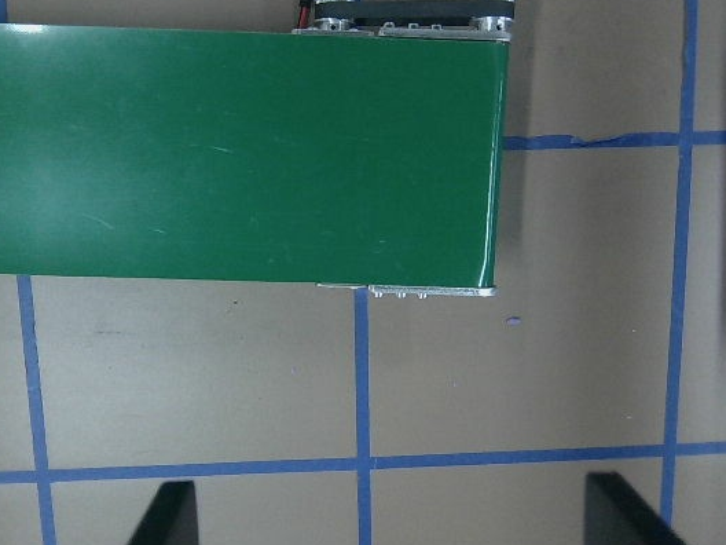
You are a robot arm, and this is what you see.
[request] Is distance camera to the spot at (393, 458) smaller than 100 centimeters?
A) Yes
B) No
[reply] A
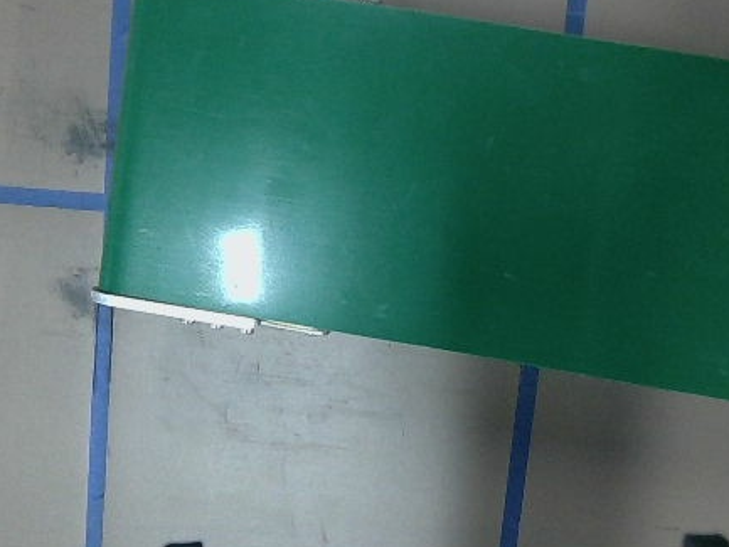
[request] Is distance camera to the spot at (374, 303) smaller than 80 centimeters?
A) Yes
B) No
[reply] A
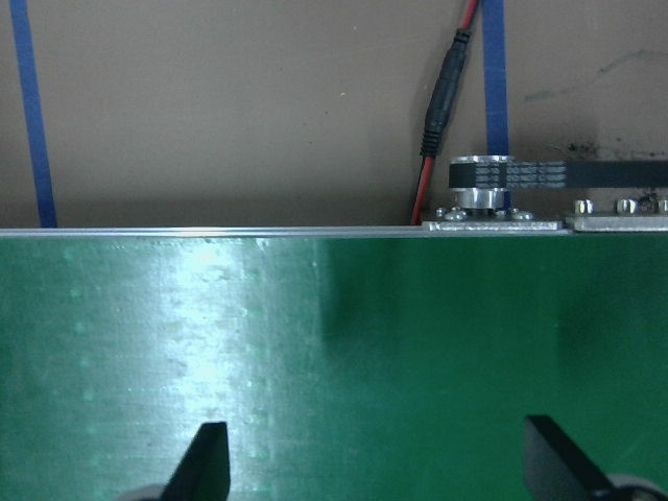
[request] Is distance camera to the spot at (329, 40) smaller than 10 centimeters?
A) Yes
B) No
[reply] B
